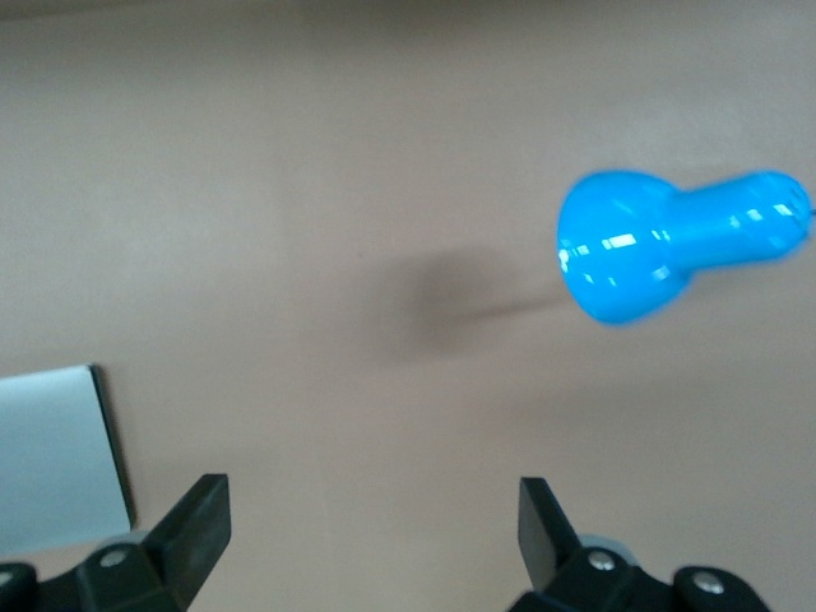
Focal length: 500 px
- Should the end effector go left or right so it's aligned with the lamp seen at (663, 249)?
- Right.
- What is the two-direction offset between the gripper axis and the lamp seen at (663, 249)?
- Right: 17.3 centimetres, then up: 7.9 centimetres.
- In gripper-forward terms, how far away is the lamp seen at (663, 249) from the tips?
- 15.7 centimetres.
